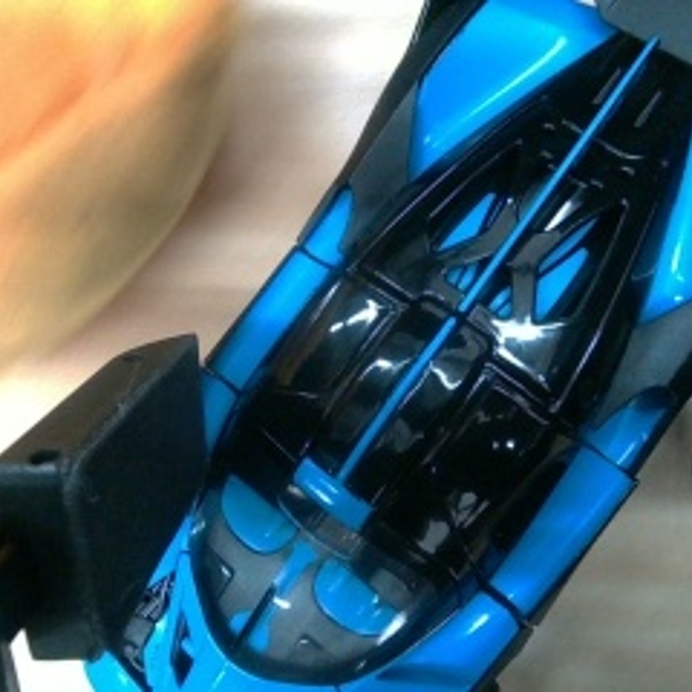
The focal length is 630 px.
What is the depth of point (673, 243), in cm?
7.4
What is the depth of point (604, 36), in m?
0.075
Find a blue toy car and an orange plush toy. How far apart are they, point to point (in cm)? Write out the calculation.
Blue toy car: pixel (586, 203), depth ~ 7.7 cm
Orange plush toy: pixel (1, 122), depth ~ 6.7 cm
Gap across the image ~ 6.6 cm
Depth gap = 7.7 - 6.7 = 1.0 cm
Total distance = sqrt(gap across the image**2 + depth gap**2) = sqrt(6.6**2 + 1.0**2) = 6.7 cm
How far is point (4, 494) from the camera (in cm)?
6.0
